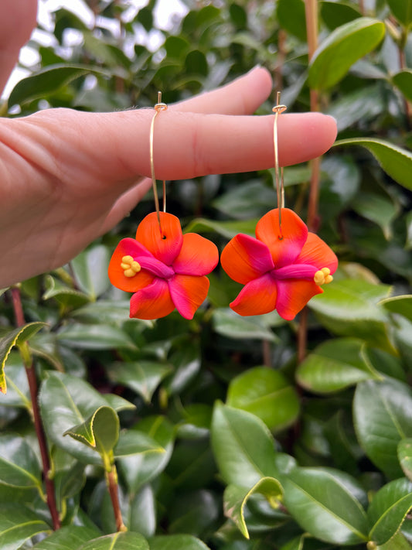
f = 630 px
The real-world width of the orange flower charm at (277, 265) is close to 0.030 meters.
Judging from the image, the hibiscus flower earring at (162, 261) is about 0.062 meters long.
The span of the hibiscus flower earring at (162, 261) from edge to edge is 0.030 meters.
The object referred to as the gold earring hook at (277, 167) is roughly 0.039 meters long.
